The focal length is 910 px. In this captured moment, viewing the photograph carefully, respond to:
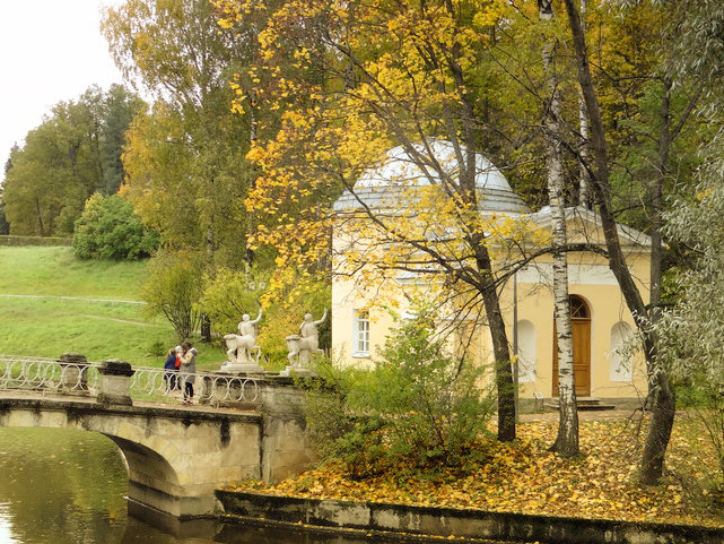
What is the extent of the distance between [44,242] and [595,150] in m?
55.3

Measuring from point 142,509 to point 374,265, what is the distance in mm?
7181

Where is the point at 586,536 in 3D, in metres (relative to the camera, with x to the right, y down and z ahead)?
(3.45, 4.05, 14.03)

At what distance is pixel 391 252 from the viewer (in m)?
16.6

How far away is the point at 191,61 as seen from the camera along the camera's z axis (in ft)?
109

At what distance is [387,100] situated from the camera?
1679 cm

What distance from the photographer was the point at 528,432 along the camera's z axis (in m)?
18.1

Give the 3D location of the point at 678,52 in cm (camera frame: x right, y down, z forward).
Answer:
(372, -258, 1039)

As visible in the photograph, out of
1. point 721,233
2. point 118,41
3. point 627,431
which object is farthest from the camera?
point 118,41

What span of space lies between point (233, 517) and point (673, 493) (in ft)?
26.3

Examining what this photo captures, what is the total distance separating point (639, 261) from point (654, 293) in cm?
940

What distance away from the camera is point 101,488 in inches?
814

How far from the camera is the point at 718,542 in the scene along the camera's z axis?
13213 mm

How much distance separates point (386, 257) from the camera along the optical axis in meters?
16.3

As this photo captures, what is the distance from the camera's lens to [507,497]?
15.4 metres

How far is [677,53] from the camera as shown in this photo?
1054 cm

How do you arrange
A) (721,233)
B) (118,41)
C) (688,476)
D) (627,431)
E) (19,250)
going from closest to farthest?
(721,233), (688,476), (627,431), (118,41), (19,250)

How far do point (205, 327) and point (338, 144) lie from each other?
73.1 ft

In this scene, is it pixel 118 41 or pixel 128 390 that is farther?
pixel 118 41

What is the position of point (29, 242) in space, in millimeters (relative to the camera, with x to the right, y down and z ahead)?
(-22318, -2058, 63927)

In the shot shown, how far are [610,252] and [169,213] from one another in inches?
894

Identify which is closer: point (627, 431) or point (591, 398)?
point (627, 431)
